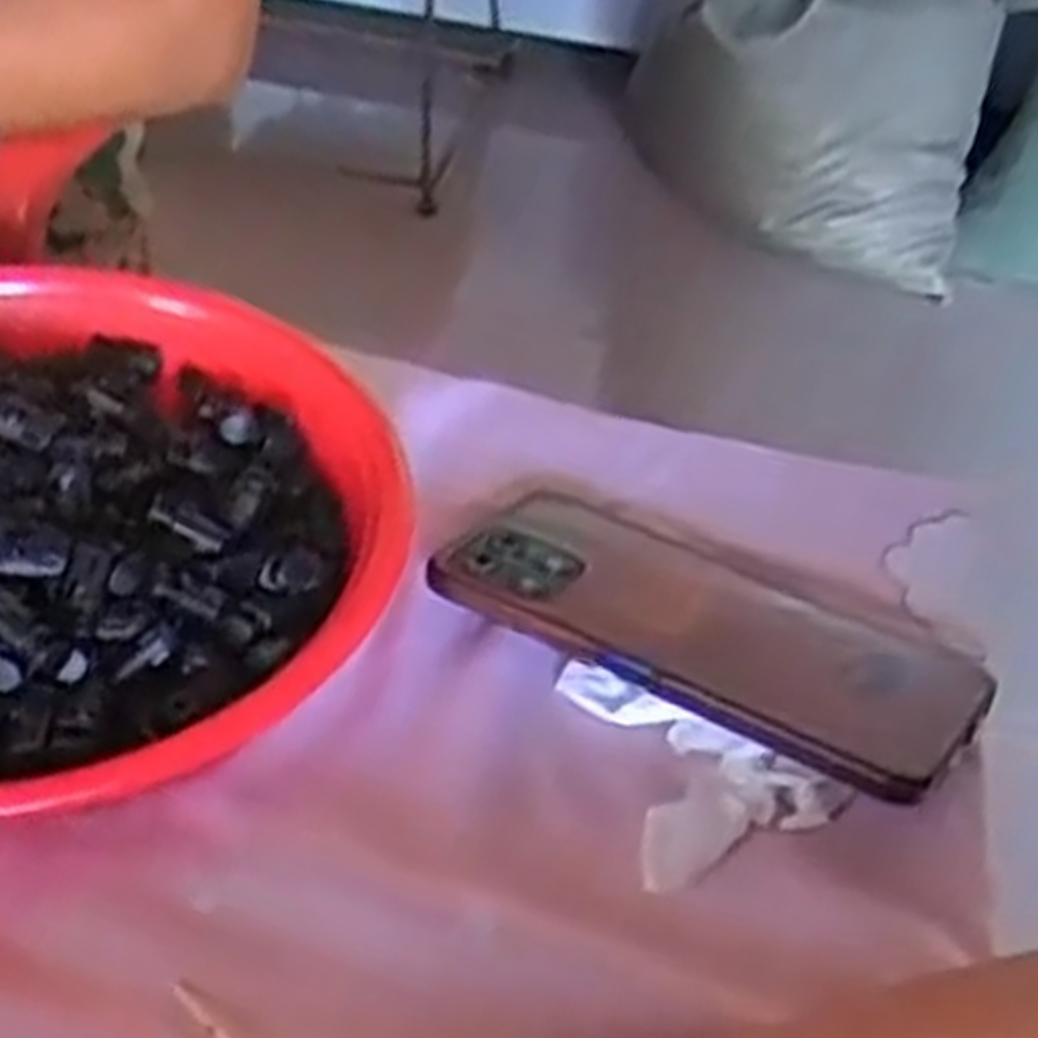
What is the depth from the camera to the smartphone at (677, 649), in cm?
47.4
